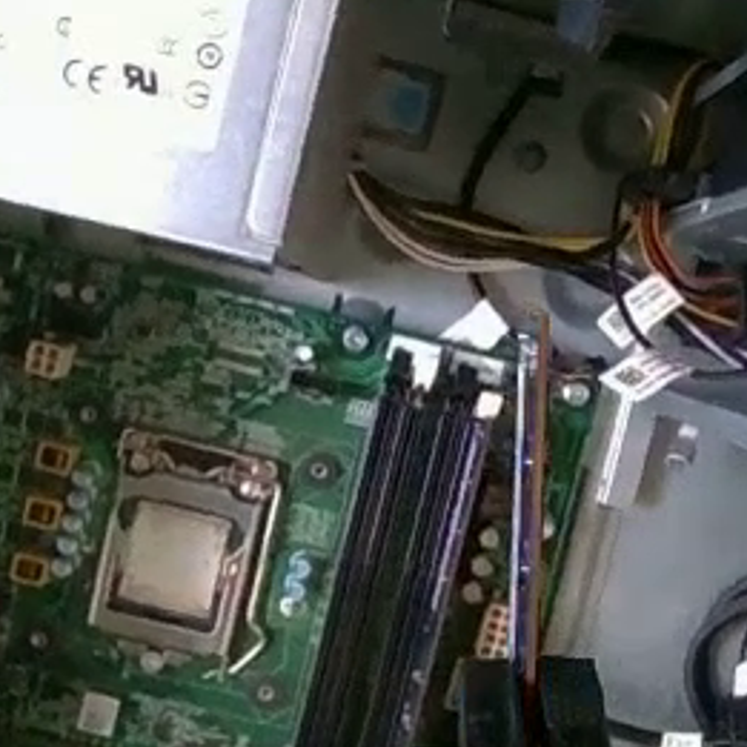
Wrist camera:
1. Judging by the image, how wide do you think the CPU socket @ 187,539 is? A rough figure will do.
That'd be about 5cm.
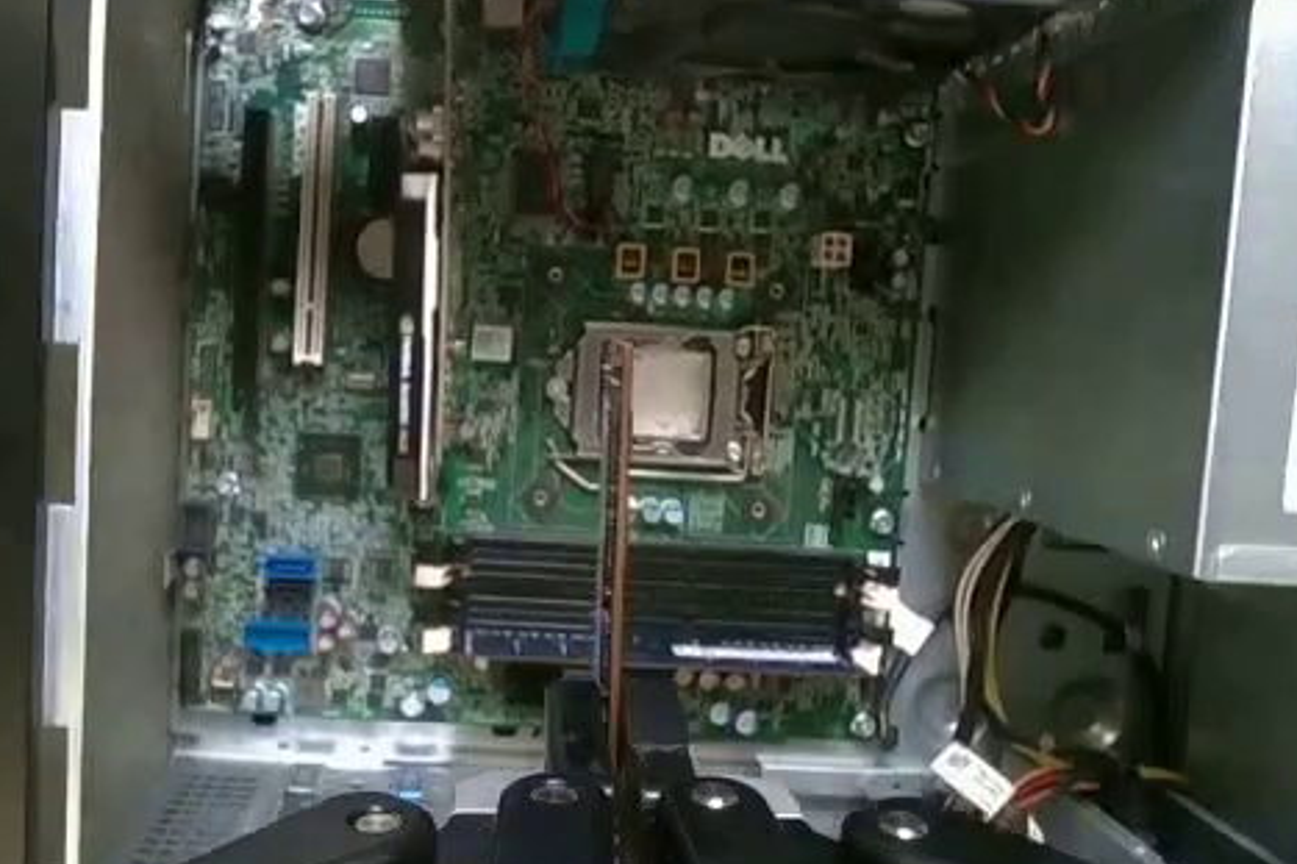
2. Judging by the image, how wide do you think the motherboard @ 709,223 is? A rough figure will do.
That'd be about 24cm.
